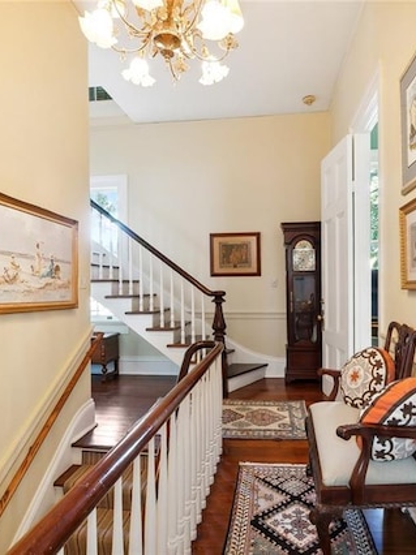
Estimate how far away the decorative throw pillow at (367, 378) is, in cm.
203.9
